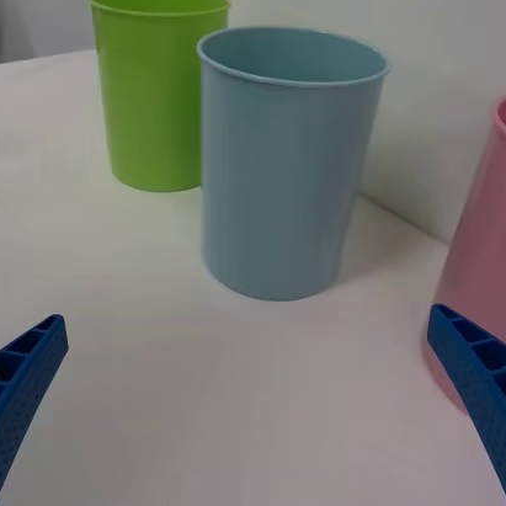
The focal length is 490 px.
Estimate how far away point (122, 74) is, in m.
0.540
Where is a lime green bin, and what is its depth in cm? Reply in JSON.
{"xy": [150, 84], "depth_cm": 53.9}
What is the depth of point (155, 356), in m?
0.406
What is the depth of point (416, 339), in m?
0.440
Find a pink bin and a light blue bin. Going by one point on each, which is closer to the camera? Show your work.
Pink bin: pixel (504, 220), depth ≈ 30.9 cm
Light blue bin: pixel (287, 158), depth ≈ 38.5 cm
Depths: 30.9 < 38.5
Closer: pink bin
